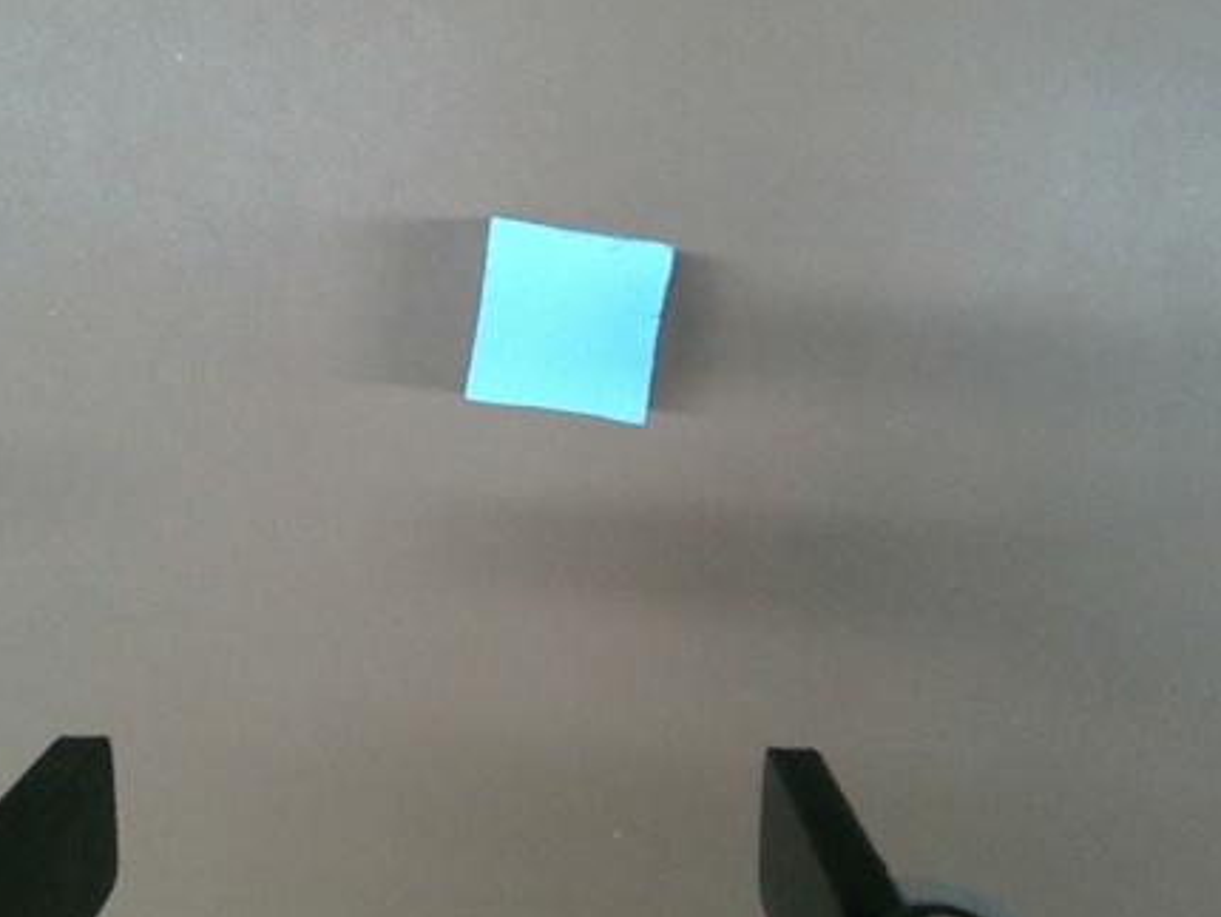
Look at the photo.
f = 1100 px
<question>Before the grasp: does the sky-blue block fit within a 1.8 in grip aperture?</question>
<answer>no</answer>
<question>Give me the depth of the sky-blue block. In inches, please. Roughly is fine.</question>
<answer>Roughly 14 in.</answer>
